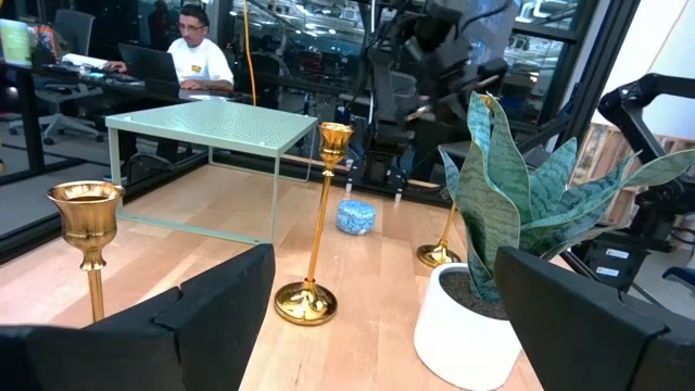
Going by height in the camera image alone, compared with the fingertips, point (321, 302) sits lower.
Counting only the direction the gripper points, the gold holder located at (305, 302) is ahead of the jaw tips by 8.3 inches.
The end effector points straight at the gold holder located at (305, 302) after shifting 2.3 inches to the left and 6.7 inches down.
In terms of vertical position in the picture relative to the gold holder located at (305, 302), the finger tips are further up.
